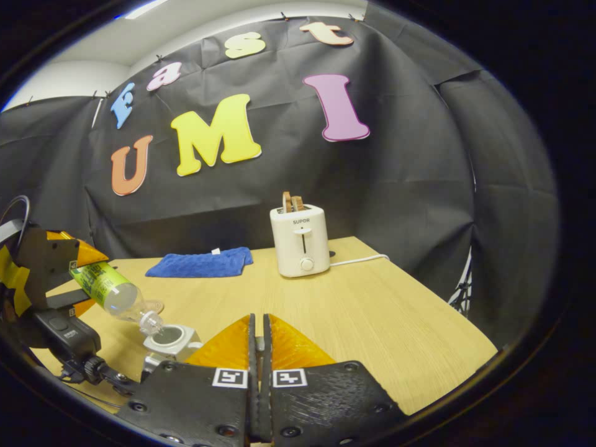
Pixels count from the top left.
Give me the depth of pixel [237, 367]. In inches, please. Answer in JSON.
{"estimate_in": 2.6}
How far is it from pixel [226, 388] over to pixel [343, 139], in inches? Answer in JSON.
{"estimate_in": 29.5}
pixel [226, 388] or pixel [175, 278] nearer to camera
Answer in JSON.
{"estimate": "pixel [226, 388]"}
What is the distance between the camera and pixel [213, 138], in inches? Answer in JSON.
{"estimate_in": 27.8}
Determine whether pixel [343, 139] is positioned at a distance of less than 43 inches from the camera. Answer in JSON.
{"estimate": true}
Now find how far pixel [175, 278] is from pixel [213, 138]. In inches, please. Answer in JSON.
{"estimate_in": 24.3}
So how far away from us is pixel [413, 256] in this picture, in inches? Answer in JSON.
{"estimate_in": 27.7}
